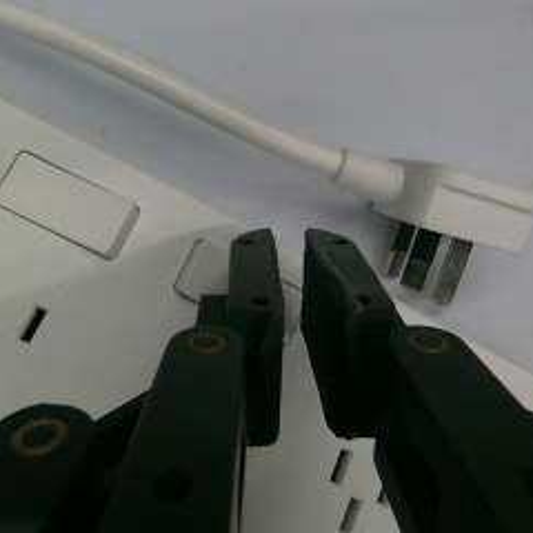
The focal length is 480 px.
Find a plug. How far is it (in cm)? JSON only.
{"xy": [447, 203], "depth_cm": 11.8}
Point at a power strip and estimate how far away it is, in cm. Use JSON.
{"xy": [5, 265], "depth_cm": 10.3}
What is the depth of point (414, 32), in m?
0.164
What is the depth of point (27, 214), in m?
0.105
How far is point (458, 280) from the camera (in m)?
0.138
